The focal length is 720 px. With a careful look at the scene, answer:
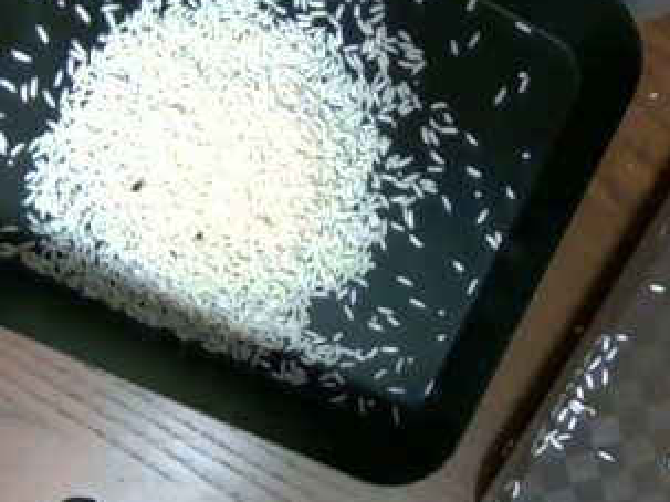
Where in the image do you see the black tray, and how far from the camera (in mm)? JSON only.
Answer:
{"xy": [564, 45], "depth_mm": 268}

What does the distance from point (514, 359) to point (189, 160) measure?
0.483 feet

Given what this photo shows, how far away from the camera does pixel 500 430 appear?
0.286 metres

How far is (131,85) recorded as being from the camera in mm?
279

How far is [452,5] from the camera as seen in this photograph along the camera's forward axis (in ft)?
0.888

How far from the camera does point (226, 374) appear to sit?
0.283 metres

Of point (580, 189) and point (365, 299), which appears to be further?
point (365, 299)

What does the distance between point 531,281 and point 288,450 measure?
11.0 centimetres

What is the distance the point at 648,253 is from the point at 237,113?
168 mm

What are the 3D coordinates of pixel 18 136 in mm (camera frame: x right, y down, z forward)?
(-113, -41, 283)

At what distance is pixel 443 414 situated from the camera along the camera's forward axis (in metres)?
0.270

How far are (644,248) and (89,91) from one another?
219 millimetres

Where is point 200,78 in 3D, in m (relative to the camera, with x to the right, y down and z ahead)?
(-0.048, -0.063, 0.277)

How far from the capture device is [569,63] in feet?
0.883

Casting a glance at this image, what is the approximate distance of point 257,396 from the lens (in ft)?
0.921

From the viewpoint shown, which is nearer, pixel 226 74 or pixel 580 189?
pixel 580 189

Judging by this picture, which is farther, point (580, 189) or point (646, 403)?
point (646, 403)

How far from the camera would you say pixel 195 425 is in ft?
0.959
